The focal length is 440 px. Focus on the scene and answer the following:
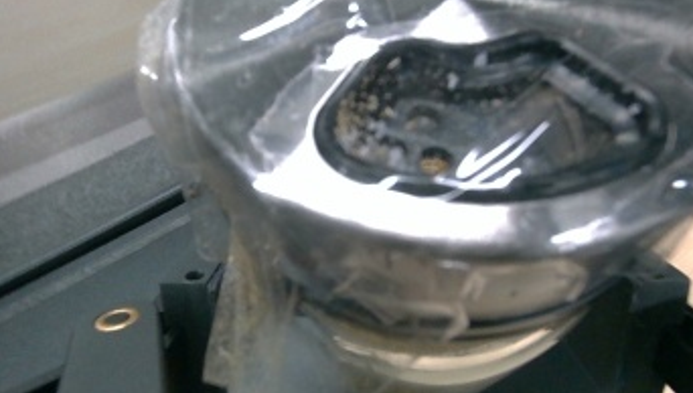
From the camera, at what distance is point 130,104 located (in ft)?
6.023

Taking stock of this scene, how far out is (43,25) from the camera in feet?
4.735

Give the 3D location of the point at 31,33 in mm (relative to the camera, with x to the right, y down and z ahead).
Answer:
(-1012, -524, 1440)

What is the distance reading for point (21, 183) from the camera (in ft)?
5.426

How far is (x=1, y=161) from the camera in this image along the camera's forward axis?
1718mm

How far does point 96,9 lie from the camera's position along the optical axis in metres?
1.490

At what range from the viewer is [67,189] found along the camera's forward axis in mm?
1659

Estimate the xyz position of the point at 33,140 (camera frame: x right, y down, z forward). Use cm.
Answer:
(-123.6, -22.0, 176.8)

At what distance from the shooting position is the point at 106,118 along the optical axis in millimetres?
1803

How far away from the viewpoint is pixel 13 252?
59.17 inches

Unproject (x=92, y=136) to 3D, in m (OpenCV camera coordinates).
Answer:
(-0.998, -0.235, 1.754)

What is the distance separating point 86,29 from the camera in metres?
1.518
